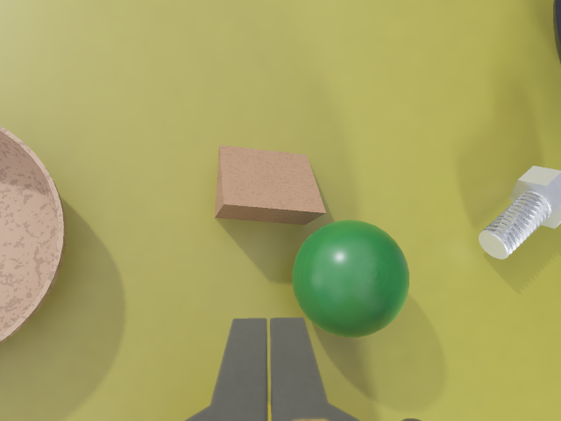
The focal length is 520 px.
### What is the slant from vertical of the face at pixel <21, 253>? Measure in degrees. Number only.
90

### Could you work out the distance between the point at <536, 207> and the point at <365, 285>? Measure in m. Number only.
0.131

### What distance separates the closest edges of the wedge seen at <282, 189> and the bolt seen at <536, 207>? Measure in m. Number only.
0.099

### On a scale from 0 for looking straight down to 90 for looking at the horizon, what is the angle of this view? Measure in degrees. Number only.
18

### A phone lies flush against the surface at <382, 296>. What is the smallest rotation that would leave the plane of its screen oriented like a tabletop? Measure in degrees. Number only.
23

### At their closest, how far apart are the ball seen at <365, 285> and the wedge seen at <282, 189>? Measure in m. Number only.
0.005

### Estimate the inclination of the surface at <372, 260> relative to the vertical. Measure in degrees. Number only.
80

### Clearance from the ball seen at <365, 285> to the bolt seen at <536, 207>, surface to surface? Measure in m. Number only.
0.061

